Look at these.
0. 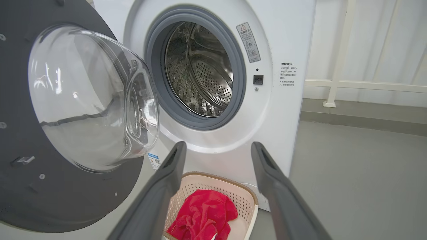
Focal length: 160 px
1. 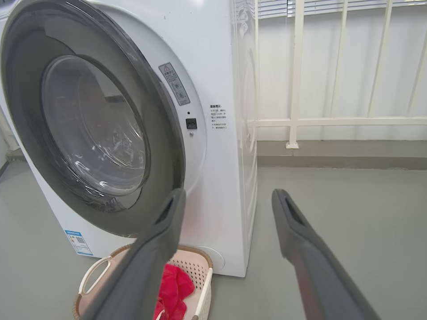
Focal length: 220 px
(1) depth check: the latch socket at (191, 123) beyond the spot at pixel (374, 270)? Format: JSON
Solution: {"result": false}
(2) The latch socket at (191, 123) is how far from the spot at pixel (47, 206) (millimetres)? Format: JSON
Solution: {"result_mm": 1168}
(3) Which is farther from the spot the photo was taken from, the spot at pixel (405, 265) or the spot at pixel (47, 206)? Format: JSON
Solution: {"result": "spot at pixel (47, 206)"}
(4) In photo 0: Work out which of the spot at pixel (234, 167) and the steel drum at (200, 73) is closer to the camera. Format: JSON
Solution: {"result": "spot at pixel (234, 167)"}
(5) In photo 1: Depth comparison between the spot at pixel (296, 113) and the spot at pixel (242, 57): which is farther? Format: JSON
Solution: {"result": "spot at pixel (296, 113)"}
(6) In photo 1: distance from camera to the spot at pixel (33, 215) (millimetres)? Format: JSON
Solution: {"result_mm": 1134}
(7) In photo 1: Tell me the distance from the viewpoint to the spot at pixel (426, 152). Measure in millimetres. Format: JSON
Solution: {"result_mm": 1141}
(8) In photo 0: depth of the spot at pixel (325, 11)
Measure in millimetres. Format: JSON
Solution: {"result_mm": 1007}
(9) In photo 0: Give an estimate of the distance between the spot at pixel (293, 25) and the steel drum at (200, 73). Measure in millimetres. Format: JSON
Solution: {"result_mm": 635}
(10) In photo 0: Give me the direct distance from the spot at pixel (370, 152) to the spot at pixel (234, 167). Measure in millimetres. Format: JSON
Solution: {"result_mm": 806}
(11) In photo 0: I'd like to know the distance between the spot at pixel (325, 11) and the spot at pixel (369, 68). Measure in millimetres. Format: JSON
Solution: {"result_mm": 471}
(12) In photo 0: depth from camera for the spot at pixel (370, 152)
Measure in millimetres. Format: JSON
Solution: {"result_mm": 825}
